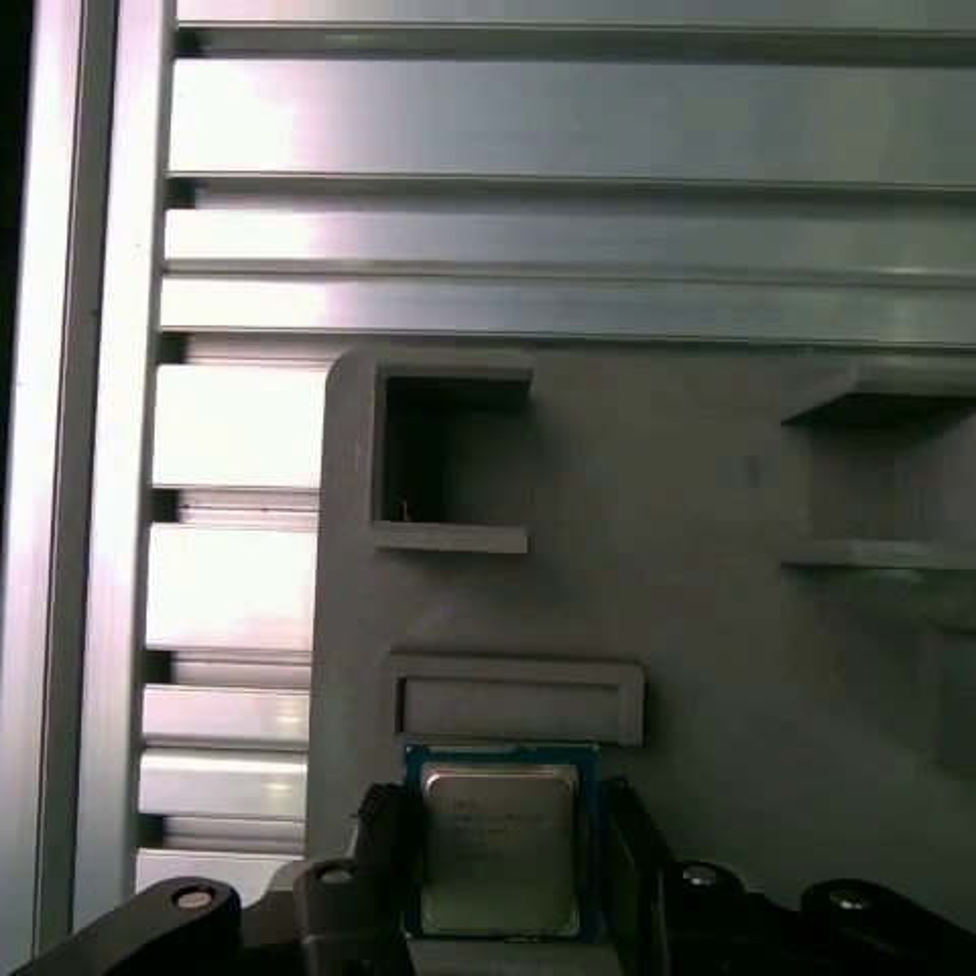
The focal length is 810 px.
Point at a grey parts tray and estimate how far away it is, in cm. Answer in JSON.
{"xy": [836, 706], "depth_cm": 18.6}
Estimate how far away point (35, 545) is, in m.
0.199
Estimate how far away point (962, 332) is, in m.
0.197
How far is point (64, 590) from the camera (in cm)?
20.0
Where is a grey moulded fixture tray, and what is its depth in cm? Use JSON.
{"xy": [918, 448], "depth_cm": 17.6}
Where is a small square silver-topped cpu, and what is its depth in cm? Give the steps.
Position in the image: (503, 822)
Endpoints: (500, 765), (500, 934)
Size in the image = 934 − 765 = 169 px
True size ≈ 3.0 cm
Depth = focal length × true size ÷ size in the image = 810 × 3.0 ÷ 169 = 14.4 cm
